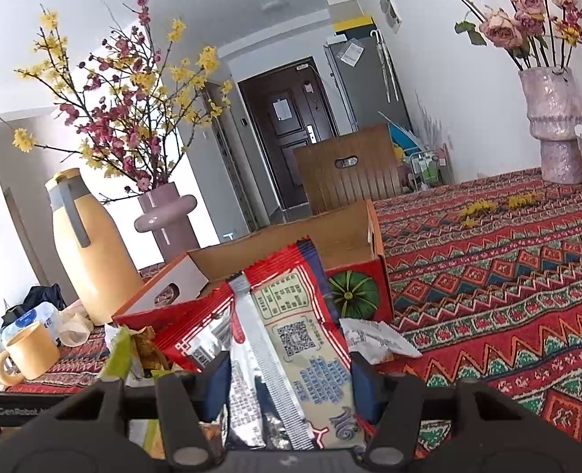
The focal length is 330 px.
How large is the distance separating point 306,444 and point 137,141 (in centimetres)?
60.2

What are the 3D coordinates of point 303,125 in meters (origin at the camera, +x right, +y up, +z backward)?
(0.190, 1.681, -4.845)

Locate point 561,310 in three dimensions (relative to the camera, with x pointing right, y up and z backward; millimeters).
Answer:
(240, -56, -217)

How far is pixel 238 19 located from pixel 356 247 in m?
4.125

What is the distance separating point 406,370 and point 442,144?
210.0 cm

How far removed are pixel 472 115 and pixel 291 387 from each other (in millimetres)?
1582

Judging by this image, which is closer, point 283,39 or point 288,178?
point 283,39

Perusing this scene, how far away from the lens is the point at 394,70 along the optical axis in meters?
2.774

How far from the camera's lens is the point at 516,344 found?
0.210m

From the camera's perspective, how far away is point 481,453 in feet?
0.154

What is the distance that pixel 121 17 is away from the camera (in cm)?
236.1

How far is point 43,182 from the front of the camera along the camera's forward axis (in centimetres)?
318.8

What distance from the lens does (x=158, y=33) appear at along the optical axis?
9.057ft

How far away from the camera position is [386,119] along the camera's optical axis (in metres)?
2.958

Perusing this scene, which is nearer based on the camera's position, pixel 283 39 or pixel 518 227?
pixel 518 227

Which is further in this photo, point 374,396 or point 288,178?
point 288,178

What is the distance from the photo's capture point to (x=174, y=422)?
0.210 feet
